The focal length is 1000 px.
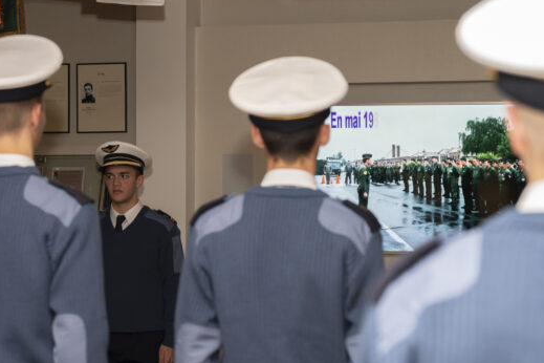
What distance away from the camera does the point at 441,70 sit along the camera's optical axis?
6538mm

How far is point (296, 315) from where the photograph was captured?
8.51 ft

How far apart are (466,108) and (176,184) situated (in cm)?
196

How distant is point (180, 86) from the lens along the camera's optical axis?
645 centimetres

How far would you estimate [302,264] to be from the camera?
103 inches

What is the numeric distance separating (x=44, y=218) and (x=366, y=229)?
2.77 ft

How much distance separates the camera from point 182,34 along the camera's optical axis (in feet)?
21.3

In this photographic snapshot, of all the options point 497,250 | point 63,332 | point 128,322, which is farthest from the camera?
point 128,322

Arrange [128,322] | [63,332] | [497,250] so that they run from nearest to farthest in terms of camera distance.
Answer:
[497,250], [63,332], [128,322]

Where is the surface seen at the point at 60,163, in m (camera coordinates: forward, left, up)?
(6.77, 1.43, 0.12)

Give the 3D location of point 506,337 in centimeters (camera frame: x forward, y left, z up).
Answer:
(118, -28, -19)

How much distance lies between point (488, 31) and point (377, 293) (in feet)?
1.19

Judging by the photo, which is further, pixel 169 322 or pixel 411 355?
pixel 169 322

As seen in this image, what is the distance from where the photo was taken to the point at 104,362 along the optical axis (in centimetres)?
251

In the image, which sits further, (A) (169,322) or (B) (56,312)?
(A) (169,322)

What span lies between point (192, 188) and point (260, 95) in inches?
151

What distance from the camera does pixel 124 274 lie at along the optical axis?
547cm

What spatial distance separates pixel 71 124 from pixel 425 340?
576 cm

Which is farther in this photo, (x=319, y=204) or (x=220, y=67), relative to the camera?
(x=220, y=67)

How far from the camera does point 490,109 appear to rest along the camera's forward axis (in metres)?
6.53

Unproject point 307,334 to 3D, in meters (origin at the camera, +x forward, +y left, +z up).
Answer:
(2.60, -0.09, -0.40)

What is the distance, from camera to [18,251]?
2.51 m

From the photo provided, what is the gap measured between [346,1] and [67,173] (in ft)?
7.23
